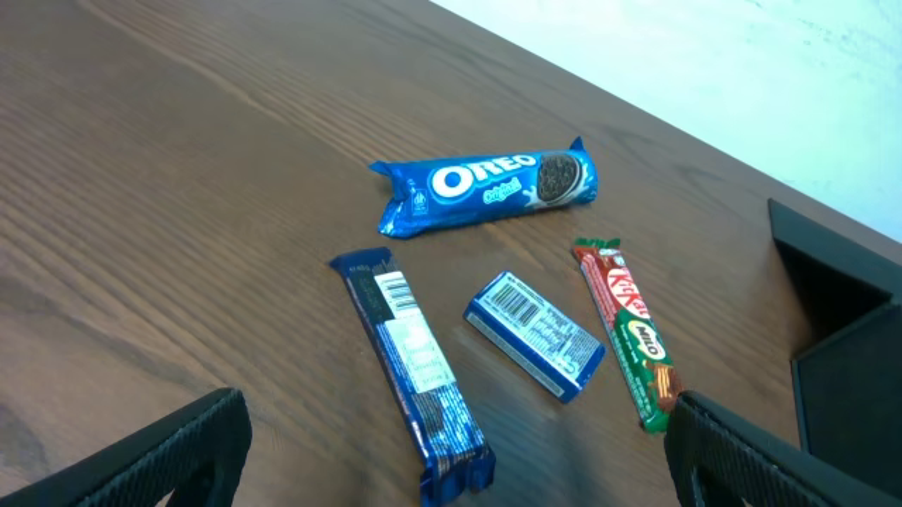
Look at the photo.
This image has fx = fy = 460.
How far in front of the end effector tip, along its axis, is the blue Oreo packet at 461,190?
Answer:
216mm.
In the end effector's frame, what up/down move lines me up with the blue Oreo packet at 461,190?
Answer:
Down: 22mm.
